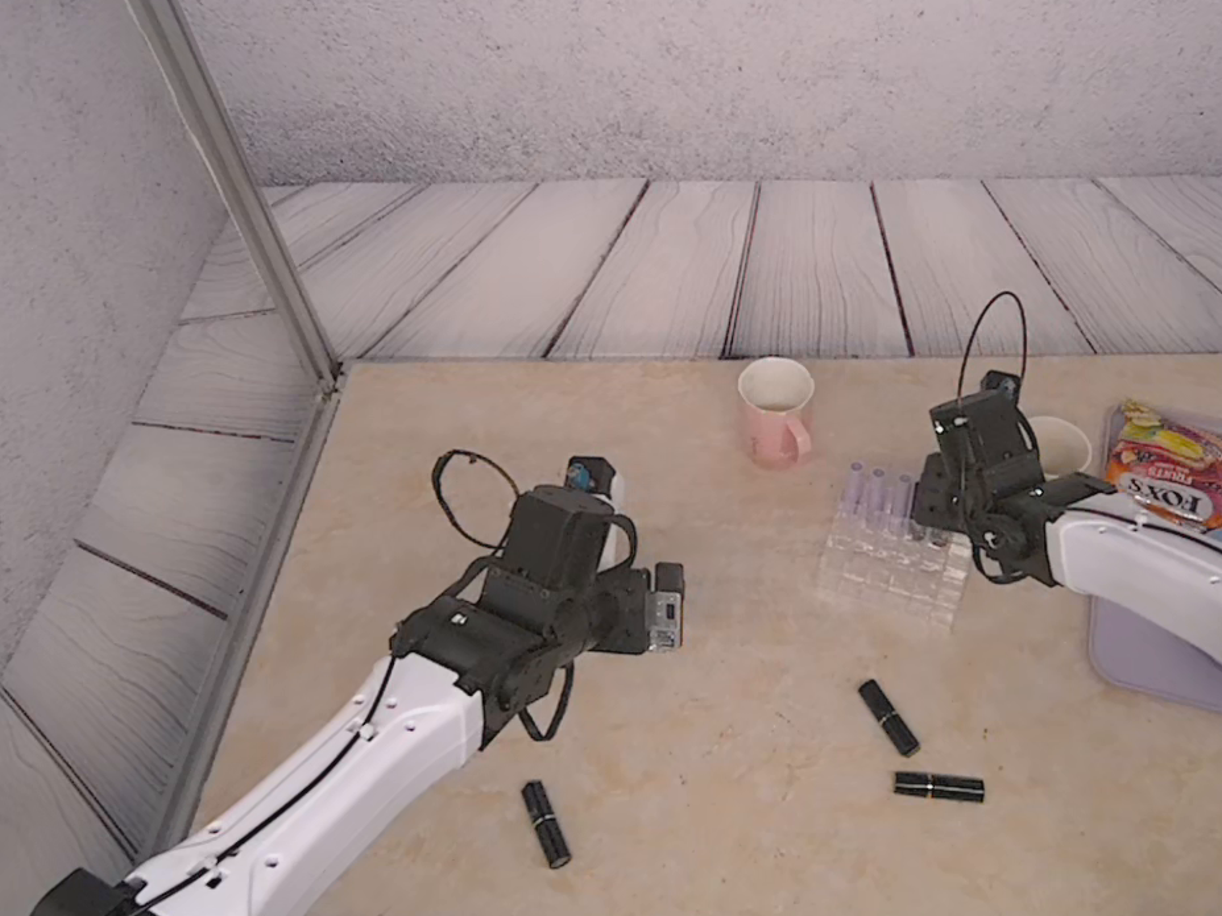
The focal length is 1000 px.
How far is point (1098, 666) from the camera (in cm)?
95.7
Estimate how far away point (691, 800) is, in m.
0.889
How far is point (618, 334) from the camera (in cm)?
124.0
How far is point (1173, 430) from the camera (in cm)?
111.4
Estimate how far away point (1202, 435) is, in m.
1.118
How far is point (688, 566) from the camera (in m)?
1.051
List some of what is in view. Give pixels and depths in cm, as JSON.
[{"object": "pink ceramic mug", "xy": [778, 392], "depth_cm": 108.6}]
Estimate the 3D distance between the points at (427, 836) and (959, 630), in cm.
52.8
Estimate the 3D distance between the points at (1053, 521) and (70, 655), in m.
0.781
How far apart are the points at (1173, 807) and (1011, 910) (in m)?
0.181
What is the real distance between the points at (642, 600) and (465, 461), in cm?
18.0
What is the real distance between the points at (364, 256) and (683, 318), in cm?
37.6
